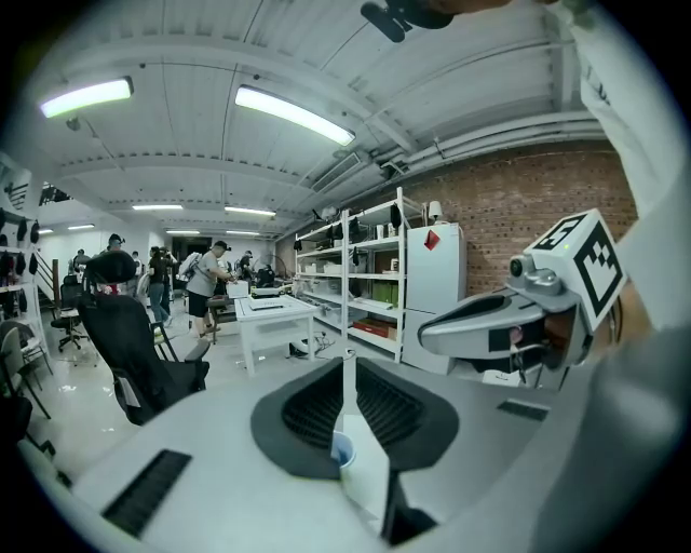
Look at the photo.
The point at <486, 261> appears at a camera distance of 4.9ft.
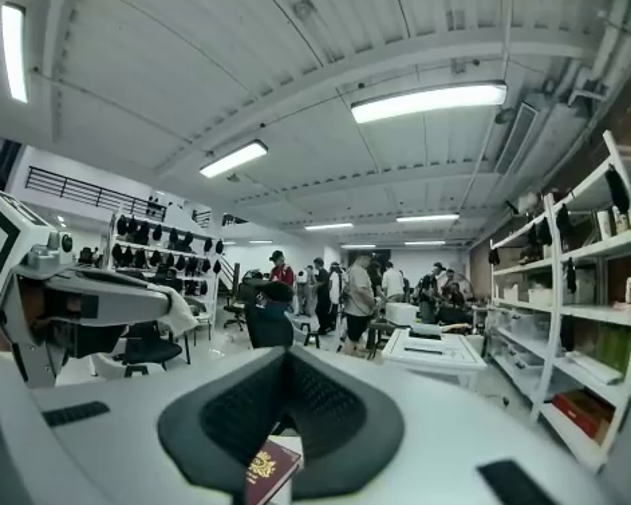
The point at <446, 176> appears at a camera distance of 8.5ft.
